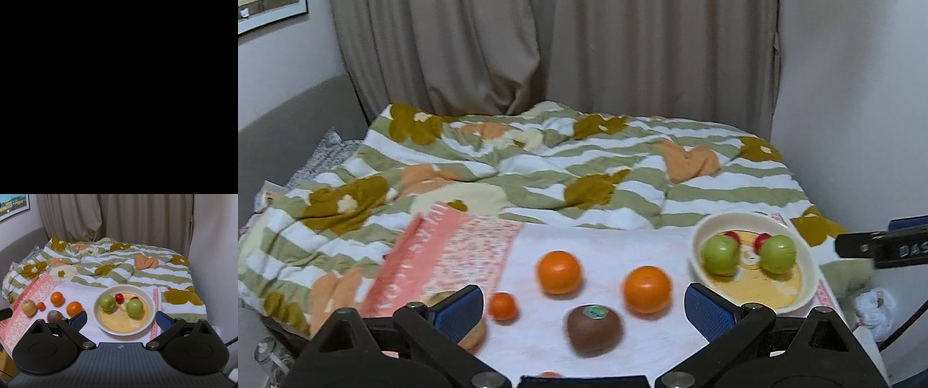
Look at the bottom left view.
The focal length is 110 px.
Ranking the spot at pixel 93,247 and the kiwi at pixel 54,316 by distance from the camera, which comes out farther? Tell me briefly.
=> Farther: the spot at pixel 93,247
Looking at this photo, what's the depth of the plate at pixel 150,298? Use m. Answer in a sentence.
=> I'd estimate 0.363 m.
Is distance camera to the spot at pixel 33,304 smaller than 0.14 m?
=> no
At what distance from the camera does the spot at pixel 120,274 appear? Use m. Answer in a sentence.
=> It's roughly 0.774 m from the lens.
